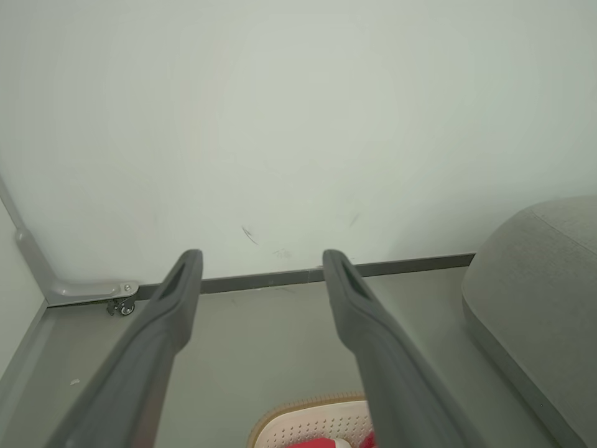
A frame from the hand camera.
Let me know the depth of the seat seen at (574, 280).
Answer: 0.451 m
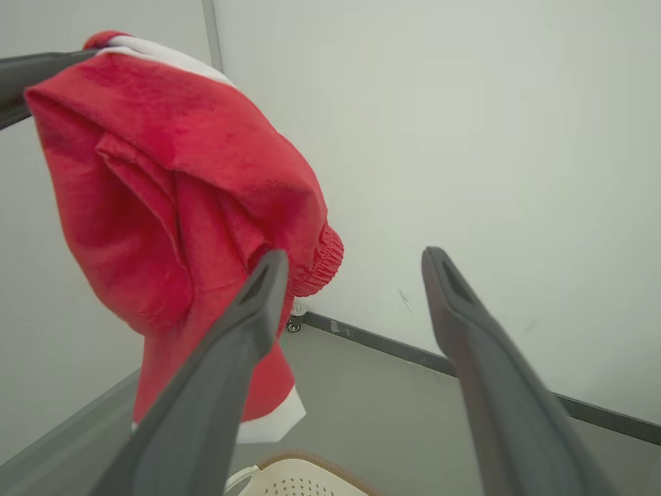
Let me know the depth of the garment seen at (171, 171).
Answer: 0.141 m
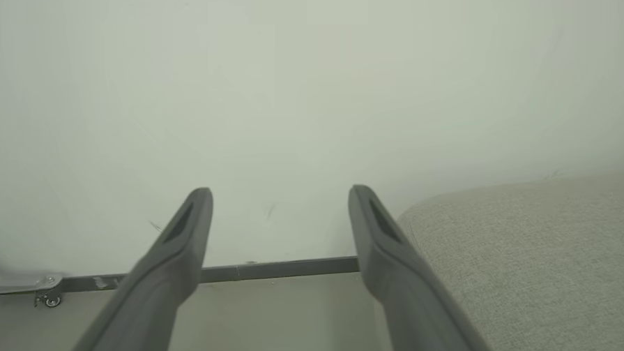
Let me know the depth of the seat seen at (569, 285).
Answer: 0.295 m
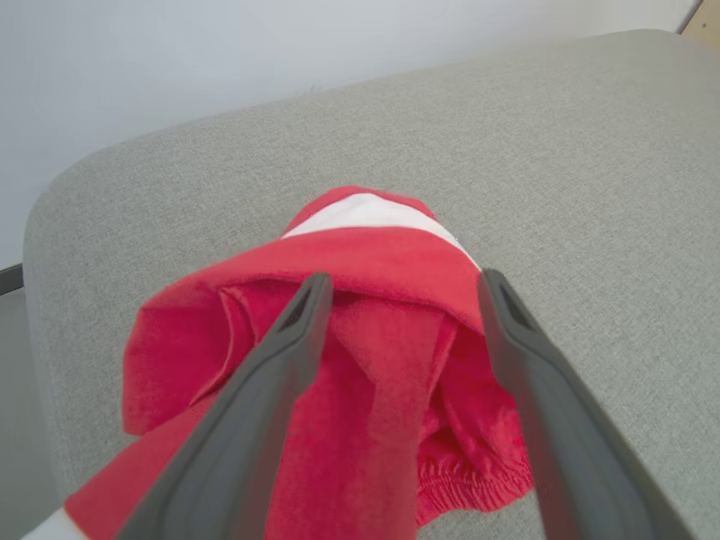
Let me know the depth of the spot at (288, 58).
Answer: 0.562 m
